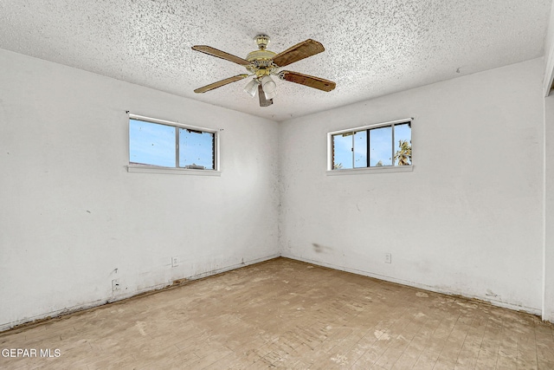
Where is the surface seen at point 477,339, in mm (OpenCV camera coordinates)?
(1683, 1294, 2250)

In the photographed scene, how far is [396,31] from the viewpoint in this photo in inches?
86.4

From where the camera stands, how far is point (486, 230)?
9.64ft

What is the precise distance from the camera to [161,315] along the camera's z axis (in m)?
2.73

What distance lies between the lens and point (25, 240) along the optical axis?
255 centimetres

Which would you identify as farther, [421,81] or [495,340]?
[421,81]

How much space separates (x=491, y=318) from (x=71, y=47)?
4698mm

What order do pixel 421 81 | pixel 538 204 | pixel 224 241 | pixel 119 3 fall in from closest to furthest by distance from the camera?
pixel 119 3 → pixel 538 204 → pixel 421 81 → pixel 224 241

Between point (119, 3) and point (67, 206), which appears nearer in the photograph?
point (119, 3)

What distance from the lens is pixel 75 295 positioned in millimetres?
2820

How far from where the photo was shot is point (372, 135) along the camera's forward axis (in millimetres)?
3984

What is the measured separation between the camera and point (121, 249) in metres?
3.16

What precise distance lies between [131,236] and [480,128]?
4230 millimetres

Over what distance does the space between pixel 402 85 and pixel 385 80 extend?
0.33 m

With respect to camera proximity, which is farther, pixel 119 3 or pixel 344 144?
pixel 344 144

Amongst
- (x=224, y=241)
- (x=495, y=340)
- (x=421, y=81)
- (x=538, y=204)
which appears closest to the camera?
(x=495, y=340)

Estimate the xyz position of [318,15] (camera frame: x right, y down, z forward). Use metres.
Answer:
(0.31, -1.26, 1.98)

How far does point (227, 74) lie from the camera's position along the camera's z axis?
2.98m

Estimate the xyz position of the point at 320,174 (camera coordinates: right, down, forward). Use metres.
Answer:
(0.74, -0.18, 4.52)

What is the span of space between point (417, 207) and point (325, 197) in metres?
1.43

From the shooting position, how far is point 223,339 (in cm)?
230

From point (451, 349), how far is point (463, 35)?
2.57 m

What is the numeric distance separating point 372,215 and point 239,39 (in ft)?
9.45
